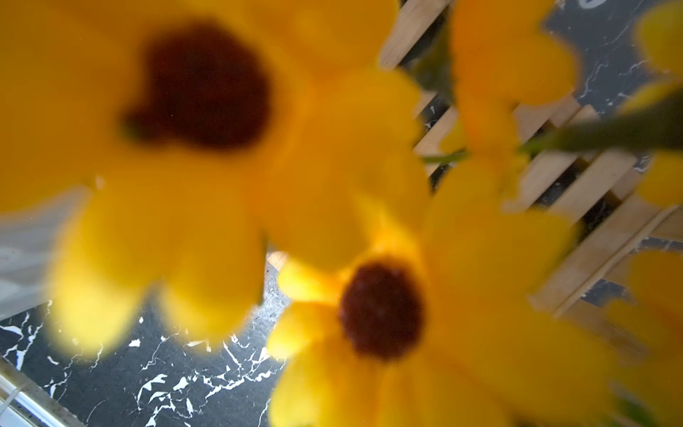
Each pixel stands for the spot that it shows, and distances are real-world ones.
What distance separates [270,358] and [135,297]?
171 millimetres

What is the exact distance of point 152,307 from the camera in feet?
0.627

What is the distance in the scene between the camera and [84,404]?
0.203 meters

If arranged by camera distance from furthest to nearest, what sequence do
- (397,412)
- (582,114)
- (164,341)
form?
(164,341) → (582,114) → (397,412)

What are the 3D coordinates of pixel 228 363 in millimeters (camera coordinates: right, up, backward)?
(-85, -113, -196)

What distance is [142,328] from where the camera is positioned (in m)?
0.194

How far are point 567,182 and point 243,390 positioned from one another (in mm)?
285

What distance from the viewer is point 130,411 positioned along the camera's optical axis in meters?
0.203

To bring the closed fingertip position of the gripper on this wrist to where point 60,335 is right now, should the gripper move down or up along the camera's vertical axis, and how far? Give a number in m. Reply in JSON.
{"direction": "down", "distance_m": 0.041}

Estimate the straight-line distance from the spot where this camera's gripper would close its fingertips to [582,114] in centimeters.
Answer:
20.3

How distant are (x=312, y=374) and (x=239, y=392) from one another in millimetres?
178

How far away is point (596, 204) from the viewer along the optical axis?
0.168 m

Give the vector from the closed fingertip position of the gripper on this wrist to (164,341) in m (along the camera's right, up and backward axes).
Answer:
(-0.137, -0.045, -0.100)

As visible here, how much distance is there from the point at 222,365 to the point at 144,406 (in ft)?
0.255

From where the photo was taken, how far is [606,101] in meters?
0.171

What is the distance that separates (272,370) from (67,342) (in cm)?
17.0

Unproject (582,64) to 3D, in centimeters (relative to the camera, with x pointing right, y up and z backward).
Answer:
(17.7, 10.0, -16.8)

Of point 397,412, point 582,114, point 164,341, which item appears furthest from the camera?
point 164,341

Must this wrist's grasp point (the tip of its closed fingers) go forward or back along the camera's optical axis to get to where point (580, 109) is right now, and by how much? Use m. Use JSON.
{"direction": "forward", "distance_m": 0.058}

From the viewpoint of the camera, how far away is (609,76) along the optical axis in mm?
169

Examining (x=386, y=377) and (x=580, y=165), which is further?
(x=580, y=165)

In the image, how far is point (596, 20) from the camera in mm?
165

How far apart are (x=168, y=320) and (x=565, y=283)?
0.298 meters

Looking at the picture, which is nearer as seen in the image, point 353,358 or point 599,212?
point 353,358

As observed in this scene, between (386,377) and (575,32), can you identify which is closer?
(386,377)

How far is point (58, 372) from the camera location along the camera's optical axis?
0.199m

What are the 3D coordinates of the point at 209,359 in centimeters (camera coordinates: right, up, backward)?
(-10.0, -11.0, -19.6)
